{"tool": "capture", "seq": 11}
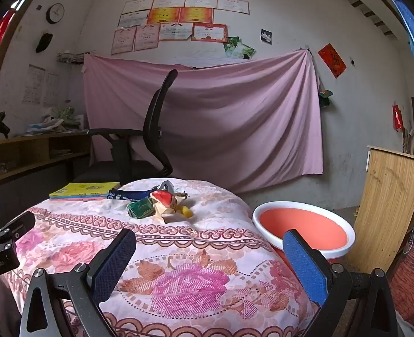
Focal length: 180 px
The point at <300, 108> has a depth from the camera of 120 cm.
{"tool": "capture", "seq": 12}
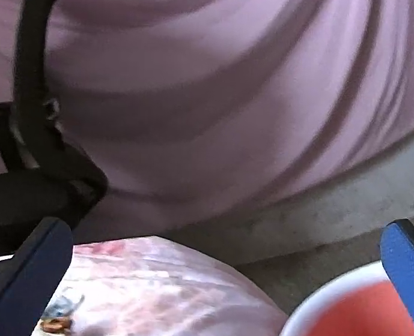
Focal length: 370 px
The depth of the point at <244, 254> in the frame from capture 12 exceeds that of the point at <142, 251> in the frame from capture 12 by 83 cm.
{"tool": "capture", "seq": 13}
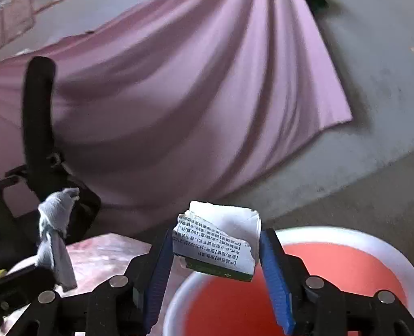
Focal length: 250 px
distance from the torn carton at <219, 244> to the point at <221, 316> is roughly 23 cm
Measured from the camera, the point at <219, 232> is 11 cm away.
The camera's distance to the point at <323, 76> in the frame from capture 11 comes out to 122 cm.
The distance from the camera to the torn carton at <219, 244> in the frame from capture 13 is 11 cm.
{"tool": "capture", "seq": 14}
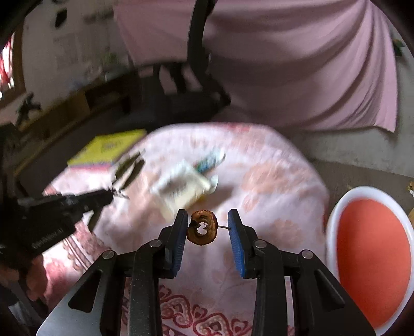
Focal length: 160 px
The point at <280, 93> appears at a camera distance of 76 cm.
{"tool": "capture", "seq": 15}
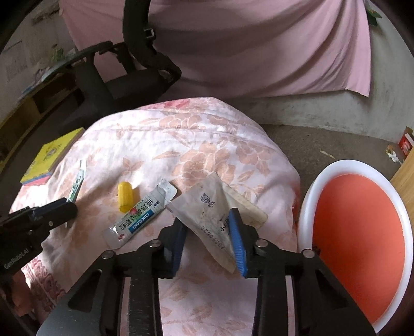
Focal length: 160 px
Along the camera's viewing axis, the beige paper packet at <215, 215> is 11 cm out.
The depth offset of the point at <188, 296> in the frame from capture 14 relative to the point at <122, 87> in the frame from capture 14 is -76 cm.
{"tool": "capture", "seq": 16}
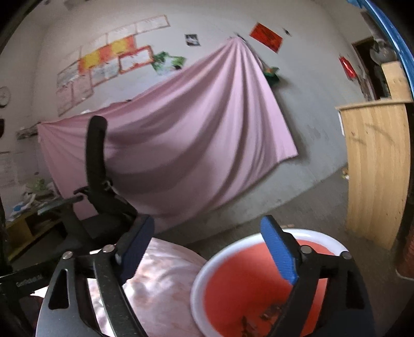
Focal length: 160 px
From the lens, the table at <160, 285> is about 21 cm away.
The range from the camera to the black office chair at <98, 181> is 56 cm.
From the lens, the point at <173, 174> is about 103 cm away.
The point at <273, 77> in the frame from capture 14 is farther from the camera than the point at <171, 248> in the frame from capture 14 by 63 cm.
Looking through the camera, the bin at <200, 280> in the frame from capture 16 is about 24 cm away.
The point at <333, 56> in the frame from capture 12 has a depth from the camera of 103 cm.
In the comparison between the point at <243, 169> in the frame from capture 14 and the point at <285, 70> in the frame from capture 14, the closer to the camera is the point at <243, 169> in the frame from capture 14.
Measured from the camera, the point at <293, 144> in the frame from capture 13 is 115 cm away.
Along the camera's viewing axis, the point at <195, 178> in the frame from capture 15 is 14 cm out.
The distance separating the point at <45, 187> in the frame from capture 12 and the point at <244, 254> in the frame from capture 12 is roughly 71 cm.
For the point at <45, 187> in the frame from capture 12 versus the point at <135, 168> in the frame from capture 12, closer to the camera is the point at <45, 187> in the frame from capture 12.
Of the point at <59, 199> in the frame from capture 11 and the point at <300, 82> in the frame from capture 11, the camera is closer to the point at <59, 199> in the frame from capture 11.
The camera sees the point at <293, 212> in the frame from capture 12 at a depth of 122 cm.
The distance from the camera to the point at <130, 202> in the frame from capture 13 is 106 cm.
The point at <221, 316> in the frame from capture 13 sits 27 cm from the camera.
